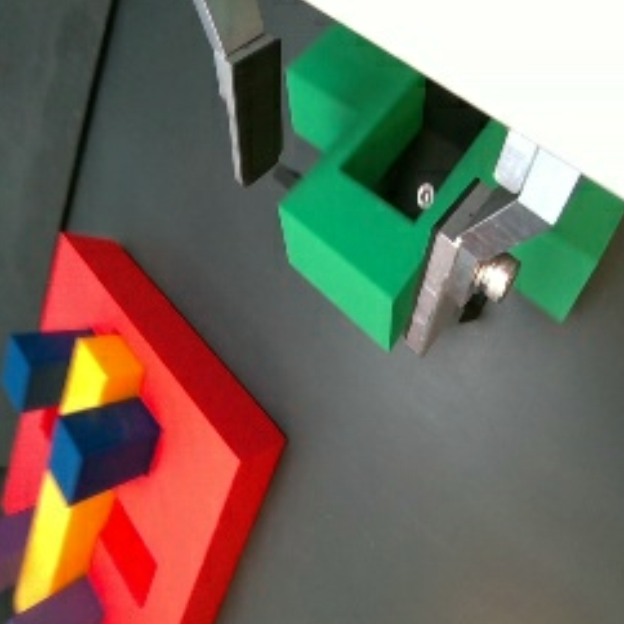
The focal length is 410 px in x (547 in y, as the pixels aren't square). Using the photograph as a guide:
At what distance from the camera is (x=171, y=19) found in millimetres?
349

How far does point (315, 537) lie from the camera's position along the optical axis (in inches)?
10.91

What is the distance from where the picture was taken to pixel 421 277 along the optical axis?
0.12m

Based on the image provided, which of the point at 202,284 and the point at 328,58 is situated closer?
the point at 328,58

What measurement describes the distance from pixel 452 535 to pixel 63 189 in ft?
1.42

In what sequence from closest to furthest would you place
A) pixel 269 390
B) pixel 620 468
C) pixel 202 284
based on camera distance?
pixel 620 468
pixel 269 390
pixel 202 284

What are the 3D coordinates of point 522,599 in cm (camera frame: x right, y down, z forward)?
(11.2, 11.5, 21.3)

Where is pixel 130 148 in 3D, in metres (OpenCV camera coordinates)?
(-0.172, -0.116, 0.378)

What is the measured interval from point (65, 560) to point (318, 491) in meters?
0.20

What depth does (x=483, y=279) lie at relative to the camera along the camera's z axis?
0.380 feet

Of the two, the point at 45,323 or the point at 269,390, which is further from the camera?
the point at 45,323

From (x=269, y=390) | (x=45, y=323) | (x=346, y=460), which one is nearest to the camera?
(x=346, y=460)

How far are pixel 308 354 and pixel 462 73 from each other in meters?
0.22

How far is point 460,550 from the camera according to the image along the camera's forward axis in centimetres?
22.9

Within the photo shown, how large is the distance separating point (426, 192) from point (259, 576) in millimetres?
238

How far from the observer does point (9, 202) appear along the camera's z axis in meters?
0.41

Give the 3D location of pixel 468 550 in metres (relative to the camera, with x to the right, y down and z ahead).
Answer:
(0.088, 0.101, 0.227)

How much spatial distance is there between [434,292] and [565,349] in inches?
4.90

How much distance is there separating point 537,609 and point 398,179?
0.626ft

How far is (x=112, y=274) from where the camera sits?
0.33 m

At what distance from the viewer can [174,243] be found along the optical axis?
34.8cm

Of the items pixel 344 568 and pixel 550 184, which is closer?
pixel 550 184

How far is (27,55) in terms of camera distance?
0.38 m
